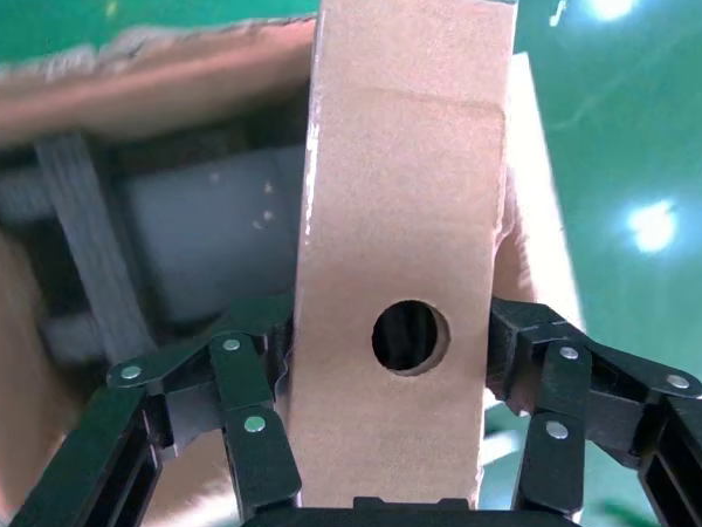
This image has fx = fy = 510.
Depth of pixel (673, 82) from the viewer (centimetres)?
Somewhere near 64cm.
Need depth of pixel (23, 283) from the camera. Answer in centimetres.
Roughly 45cm from the viewpoint.
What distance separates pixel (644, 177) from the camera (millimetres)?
649mm or so.
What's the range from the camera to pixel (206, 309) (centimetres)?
Depth: 58cm.
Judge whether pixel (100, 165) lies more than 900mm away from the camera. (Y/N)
N
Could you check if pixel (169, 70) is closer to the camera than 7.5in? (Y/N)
N
